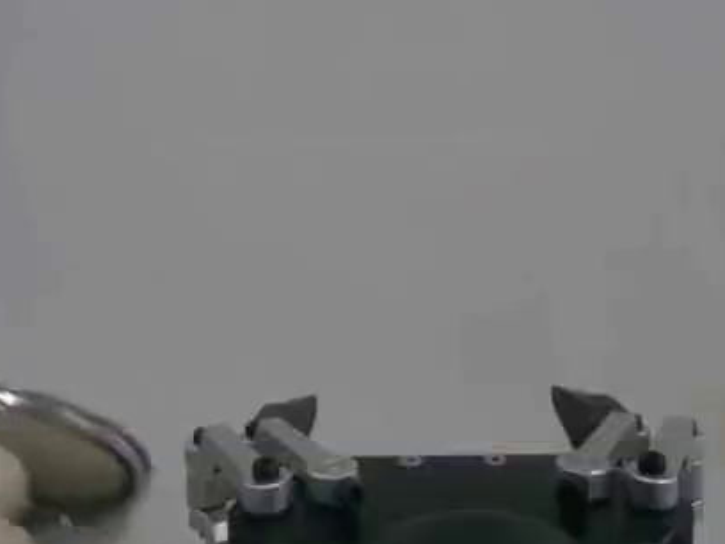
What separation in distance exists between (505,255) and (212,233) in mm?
303

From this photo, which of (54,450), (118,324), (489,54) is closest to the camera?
(54,450)

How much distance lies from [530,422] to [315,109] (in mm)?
377

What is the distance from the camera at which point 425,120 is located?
0.58 metres

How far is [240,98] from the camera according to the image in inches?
24.29

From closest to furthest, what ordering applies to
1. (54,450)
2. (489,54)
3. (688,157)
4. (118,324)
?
(54,450) < (688,157) < (489,54) < (118,324)

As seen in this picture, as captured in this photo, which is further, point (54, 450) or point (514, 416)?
point (514, 416)

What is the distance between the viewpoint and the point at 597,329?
520mm

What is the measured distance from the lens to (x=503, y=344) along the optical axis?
54.1cm

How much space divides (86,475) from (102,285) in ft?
0.86

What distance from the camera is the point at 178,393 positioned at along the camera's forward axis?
619 millimetres

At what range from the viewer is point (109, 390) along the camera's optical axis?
633 millimetres

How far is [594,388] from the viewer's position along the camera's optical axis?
20.25 inches

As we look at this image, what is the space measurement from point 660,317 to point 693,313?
3.0cm

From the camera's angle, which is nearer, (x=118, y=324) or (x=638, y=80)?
(x=638, y=80)

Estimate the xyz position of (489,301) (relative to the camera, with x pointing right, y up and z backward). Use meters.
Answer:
(0.122, -0.028, -0.549)

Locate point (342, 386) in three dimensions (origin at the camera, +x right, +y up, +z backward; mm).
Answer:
(-19, -113, -580)

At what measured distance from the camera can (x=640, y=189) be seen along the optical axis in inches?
20.60

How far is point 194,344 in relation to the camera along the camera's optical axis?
61.9 centimetres

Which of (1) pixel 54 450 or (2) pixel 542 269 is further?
(2) pixel 542 269

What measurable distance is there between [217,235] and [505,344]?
31.5 centimetres

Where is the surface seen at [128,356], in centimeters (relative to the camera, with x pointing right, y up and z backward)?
(-24.5, -8.9, -63.2)

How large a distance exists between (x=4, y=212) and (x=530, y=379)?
584mm
